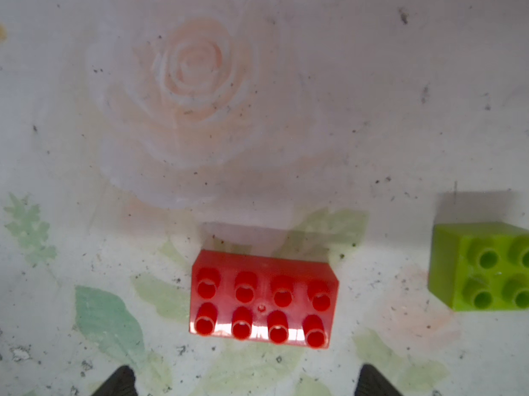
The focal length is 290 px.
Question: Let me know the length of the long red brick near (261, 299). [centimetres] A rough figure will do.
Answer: 6 centimetres

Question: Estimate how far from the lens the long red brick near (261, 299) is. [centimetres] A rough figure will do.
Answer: 13 centimetres

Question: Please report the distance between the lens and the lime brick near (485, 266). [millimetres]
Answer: 116 millimetres

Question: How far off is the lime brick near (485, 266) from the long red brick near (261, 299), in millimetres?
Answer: 92 millimetres

